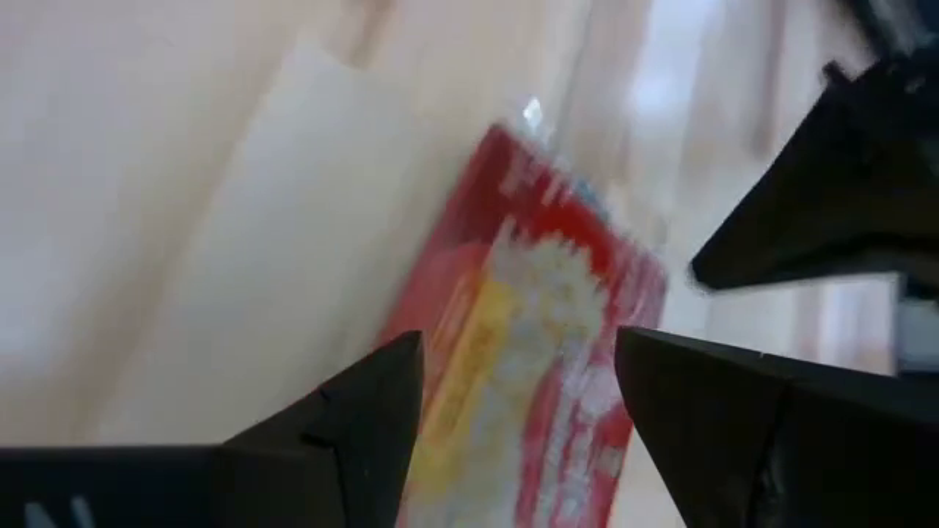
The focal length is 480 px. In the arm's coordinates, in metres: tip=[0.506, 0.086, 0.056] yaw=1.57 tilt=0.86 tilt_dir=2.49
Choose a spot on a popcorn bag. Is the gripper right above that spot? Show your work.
Popcorn bag: at (525, 285)
Spot straight below the gripper: (419, 368)
Error right in the image ~ 0.041 m
Error up in the image ~ 0.032 m
Image right, in the arm's axes = (cos(yaw), sin(yaw)) = (cos(1.57), sin(1.57)) = (0.001, 1.000)
Image up, in the arm's axes = (-sin(yaw), cos(yaw)) = (-1.000, 0.001)
Move = error right * image right + error up * image up = 0.041 * (0.001, 1.000) + 0.032 * (-1.000, 0.001) = (-0.032, 0.041) m
Goal = tip + move = (0.506, 0.086) + (-0.032, 0.041) = (0.474, 0.127) m
Length of the move = sqrt((-0.032)**2 + 0.041**2) = 0.052 m
Lined up (within 0.02 m)? 0.052 >= 0.02, so no
